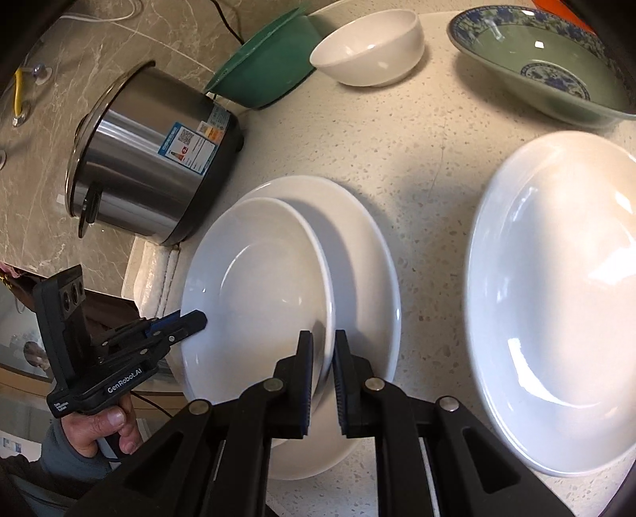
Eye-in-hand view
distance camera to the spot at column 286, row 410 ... 7cm.
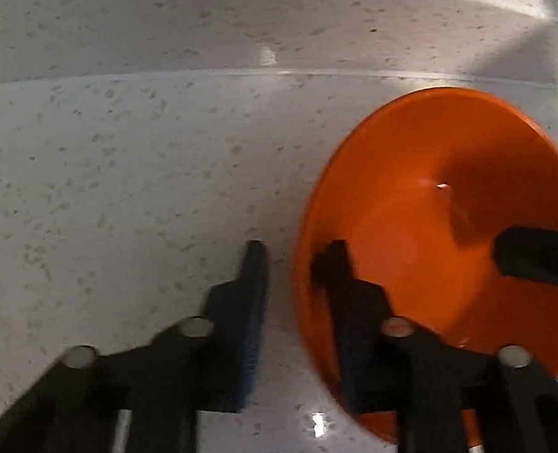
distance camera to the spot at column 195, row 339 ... 8cm.
